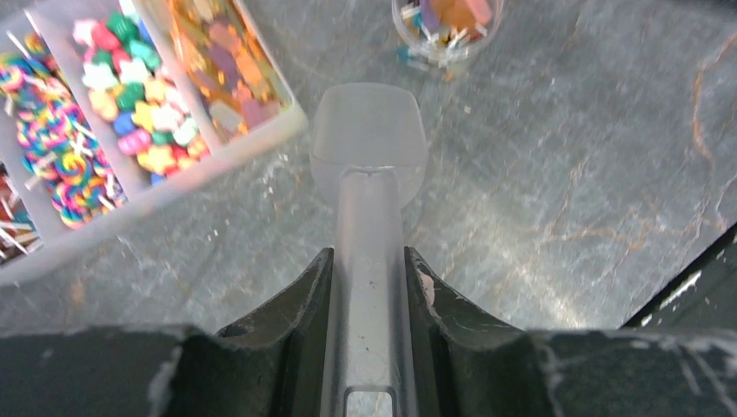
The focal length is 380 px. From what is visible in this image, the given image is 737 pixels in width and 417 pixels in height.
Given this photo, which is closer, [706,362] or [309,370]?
[706,362]

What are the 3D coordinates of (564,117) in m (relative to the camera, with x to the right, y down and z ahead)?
(0.165, -0.080, 0.326)

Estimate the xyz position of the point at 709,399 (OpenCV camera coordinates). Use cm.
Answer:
(2.8, 1.6, 3.1)

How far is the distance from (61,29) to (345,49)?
9.00 inches

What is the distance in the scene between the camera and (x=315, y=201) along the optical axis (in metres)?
0.327

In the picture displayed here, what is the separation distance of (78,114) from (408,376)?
332mm

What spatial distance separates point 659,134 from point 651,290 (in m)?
0.135

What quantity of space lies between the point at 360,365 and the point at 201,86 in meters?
0.291

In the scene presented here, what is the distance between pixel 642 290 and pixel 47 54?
53.0 cm

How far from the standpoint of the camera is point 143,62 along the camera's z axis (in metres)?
0.303

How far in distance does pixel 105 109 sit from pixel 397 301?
30.2 cm

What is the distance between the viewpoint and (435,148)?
327 mm

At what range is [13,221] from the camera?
0.302m

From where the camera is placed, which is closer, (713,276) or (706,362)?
(706,362)

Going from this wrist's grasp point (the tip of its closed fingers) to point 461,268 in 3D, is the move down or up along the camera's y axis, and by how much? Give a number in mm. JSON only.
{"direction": "down", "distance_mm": 32}

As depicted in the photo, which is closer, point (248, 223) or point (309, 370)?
point (309, 370)

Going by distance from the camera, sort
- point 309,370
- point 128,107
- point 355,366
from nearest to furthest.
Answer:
point 309,370, point 355,366, point 128,107

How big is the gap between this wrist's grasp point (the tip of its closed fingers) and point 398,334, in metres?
0.044

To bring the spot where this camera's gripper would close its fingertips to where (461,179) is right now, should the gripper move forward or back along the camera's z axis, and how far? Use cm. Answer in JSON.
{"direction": "forward", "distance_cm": 17.6}

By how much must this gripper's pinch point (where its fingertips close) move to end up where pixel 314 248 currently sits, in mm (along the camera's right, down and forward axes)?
(-50, 15, 175)

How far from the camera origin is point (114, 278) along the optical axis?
328mm

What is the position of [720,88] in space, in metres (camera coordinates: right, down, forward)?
(0.300, -0.105, 0.323)

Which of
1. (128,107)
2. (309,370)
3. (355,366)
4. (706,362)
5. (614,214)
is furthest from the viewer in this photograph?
(614,214)

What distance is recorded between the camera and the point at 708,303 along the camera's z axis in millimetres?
311

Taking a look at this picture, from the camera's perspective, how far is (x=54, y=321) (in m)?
0.327

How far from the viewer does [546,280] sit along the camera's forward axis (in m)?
0.318

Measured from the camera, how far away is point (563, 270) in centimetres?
31.8
